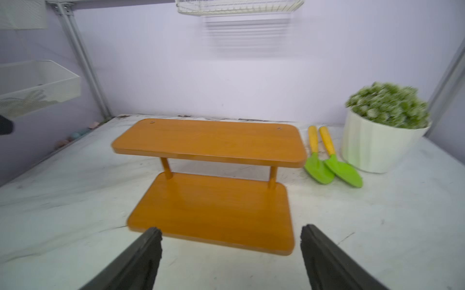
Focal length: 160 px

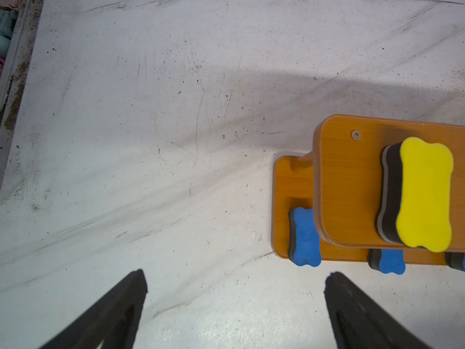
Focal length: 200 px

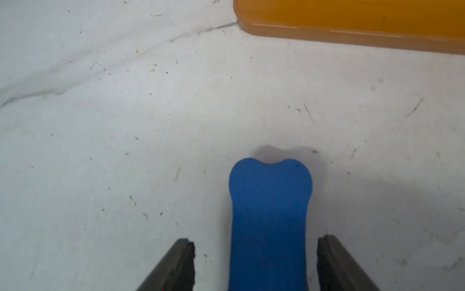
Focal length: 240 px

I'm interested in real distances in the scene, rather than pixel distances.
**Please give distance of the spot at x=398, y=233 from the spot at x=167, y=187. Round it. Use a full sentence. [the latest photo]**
Taking depth into account, the spot at x=398, y=233 and the spot at x=167, y=187 are 12 centimetres apart.

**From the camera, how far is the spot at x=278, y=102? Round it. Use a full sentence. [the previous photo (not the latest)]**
Measured from the camera, the spot at x=278, y=102 is 31 centimetres away.

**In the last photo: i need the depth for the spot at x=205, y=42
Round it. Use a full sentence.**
The spot at x=205, y=42 has a depth from the camera of 16 centimetres.

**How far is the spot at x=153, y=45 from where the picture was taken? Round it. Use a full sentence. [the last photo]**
The image puts the spot at x=153, y=45 at a depth of 17 centimetres.

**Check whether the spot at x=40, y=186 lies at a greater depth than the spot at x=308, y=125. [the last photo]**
yes

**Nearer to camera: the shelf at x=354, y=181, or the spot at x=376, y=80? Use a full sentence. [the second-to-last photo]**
In the depth comparison of the shelf at x=354, y=181 and the spot at x=376, y=80, the closer one is the shelf at x=354, y=181.

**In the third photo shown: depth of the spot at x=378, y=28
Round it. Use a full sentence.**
The spot at x=378, y=28 appears at a camera distance of 12 centimetres.

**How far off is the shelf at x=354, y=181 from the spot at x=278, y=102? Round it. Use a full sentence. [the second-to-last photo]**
The distance separating the spot at x=278, y=102 and the shelf at x=354, y=181 is roughly 20 centimetres.

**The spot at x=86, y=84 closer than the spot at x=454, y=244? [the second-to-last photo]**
no

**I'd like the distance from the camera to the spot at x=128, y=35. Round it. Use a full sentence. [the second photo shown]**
The image puts the spot at x=128, y=35 at a depth of 32 centimetres.

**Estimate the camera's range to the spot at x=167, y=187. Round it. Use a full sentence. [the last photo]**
The spot at x=167, y=187 appears at a camera distance of 15 centimetres.

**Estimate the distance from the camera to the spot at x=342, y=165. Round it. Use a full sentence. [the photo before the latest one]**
The camera sees the spot at x=342, y=165 at a depth of 15 centimetres.

